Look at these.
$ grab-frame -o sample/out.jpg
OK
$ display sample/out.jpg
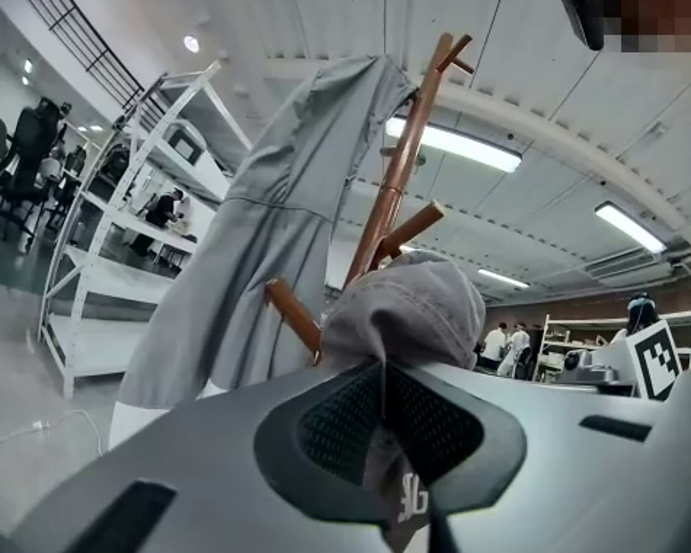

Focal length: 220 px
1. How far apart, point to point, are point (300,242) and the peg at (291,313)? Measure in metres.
~0.07 m.
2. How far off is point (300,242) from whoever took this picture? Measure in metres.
~0.22 m.
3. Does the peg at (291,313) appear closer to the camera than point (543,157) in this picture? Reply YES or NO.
YES.
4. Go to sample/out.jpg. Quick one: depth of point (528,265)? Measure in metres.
~3.46 m.
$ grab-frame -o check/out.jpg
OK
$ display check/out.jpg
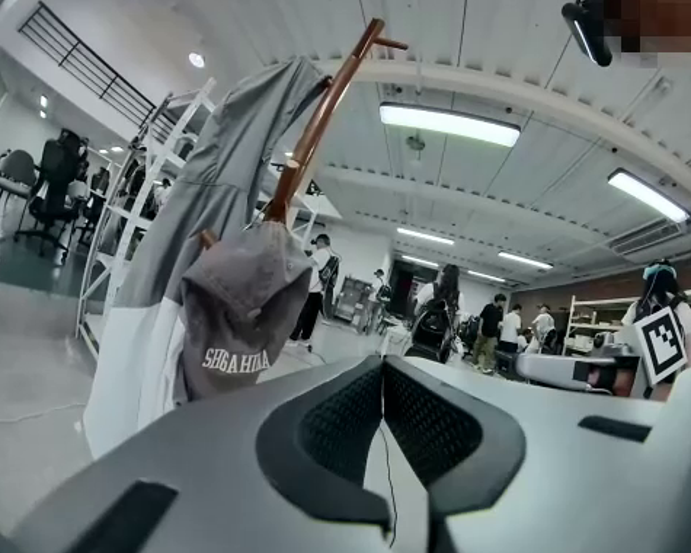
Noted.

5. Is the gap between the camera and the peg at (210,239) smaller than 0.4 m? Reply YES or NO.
YES.
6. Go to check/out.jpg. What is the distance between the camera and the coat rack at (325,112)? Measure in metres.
~0.33 m.
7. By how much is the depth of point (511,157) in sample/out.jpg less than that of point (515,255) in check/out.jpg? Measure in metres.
2.42 m.
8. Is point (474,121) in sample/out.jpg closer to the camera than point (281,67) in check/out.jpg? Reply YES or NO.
NO.
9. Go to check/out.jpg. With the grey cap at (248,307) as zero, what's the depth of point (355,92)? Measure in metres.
~1.53 m.
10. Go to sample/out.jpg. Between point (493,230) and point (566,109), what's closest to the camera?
Point (566,109).
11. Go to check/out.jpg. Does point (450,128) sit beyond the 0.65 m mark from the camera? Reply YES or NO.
YES.
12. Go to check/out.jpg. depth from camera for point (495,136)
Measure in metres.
~1.26 m.
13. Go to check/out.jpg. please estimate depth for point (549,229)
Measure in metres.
~2.47 m.
